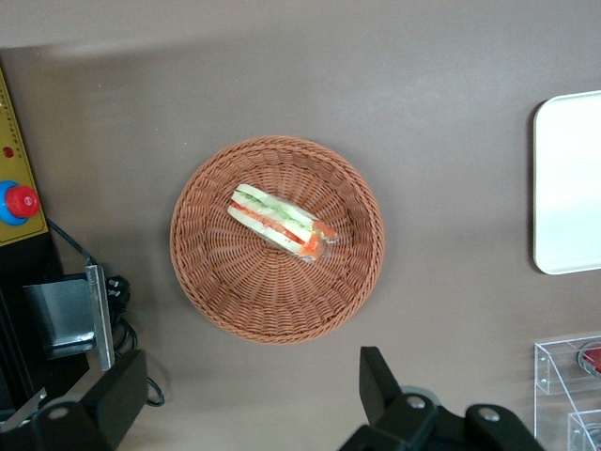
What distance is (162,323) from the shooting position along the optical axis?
579 millimetres

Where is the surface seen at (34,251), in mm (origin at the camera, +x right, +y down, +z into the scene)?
(-371, 29, 499)

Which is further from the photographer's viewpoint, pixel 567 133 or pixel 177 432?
pixel 177 432

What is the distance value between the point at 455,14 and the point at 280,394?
63.3 centimetres

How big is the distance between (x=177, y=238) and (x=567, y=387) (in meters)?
0.687

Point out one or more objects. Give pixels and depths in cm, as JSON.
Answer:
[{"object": "tray", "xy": [568, 183], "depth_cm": 54.3}, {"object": "sandwich", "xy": [280, 220], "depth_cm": 44.0}, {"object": "basket", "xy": [215, 281], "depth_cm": 54.5}]

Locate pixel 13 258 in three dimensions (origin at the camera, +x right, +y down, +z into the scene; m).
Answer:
(-0.368, 0.036, 0.460)

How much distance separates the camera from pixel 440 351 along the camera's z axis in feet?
1.978

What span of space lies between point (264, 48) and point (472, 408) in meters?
0.506

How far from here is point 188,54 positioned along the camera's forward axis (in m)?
0.496

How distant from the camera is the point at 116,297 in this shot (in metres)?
0.538

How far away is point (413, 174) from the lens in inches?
21.22

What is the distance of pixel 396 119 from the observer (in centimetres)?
52.2

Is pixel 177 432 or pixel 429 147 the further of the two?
pixel 177 432

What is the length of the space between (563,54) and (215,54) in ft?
1.592

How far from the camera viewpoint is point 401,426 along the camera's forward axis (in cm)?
9.2

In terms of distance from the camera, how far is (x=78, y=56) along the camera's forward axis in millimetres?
495
